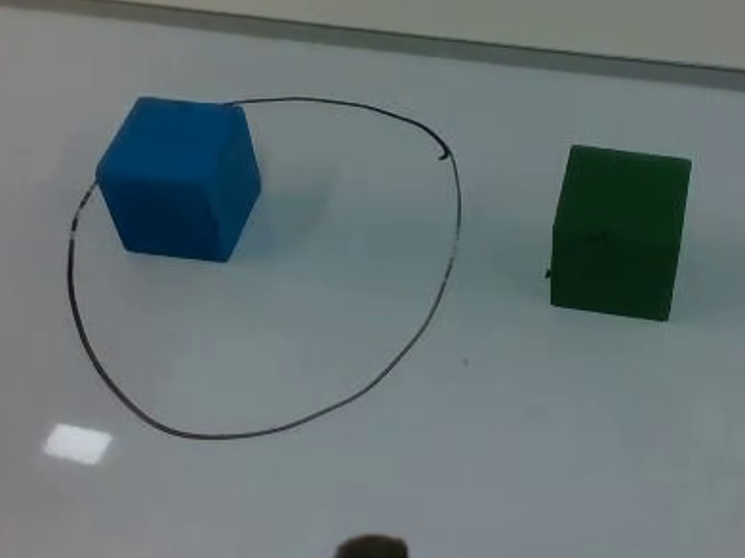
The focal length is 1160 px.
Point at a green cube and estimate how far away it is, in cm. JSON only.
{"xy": [616, 231], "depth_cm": 44.5}
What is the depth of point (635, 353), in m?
0.466
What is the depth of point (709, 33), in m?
0.603
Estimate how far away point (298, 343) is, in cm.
48.1
